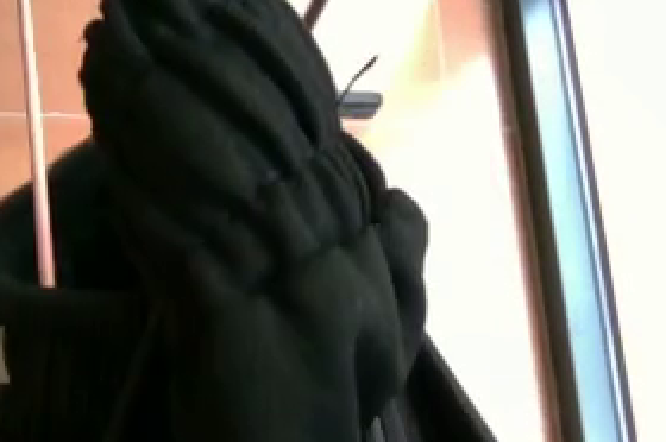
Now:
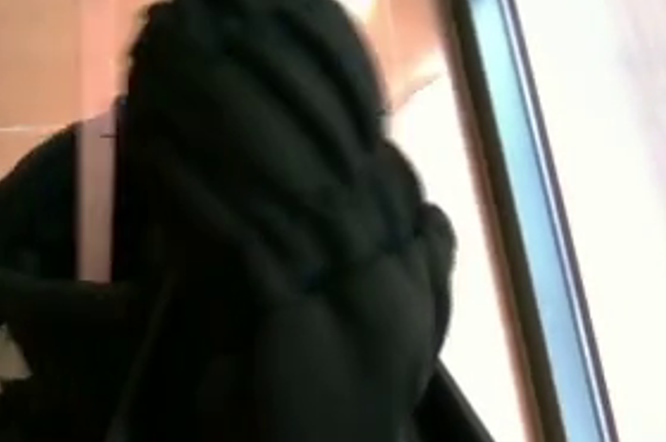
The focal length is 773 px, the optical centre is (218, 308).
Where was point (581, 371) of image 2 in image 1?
[608, 397]
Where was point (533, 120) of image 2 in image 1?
[579, 136]
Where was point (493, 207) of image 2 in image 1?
[531, 226]
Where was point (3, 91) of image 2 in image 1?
[42, 76]
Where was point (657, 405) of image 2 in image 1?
out of view
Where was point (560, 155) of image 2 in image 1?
[603, 179]
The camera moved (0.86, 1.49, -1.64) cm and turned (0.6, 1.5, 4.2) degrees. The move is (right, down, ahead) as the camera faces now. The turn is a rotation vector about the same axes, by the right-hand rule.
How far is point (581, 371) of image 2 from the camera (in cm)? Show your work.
Same point in image 1: (608, 397)
Lens distortion: small
Corrected for the turn = (608, 397) rotated by (-0.6, -1.5, -4.2) degrees = (589, 376)
Disparity in x = 589 − 581 = 8 px, too small to triangulate
Depth by eye ≈ 130.0 cm
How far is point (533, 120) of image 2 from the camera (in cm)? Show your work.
Same point in image 1: (579, 136)
Lens distortion: small
Corrected for the turn = (579, 136) rotated by (-0.6, -1.5, -4.2) degrees = (541, 122)
Disparity in x = 541 − 533 = 8 px, too small to triangulate
Depth by eye ≈ 137.8 cm
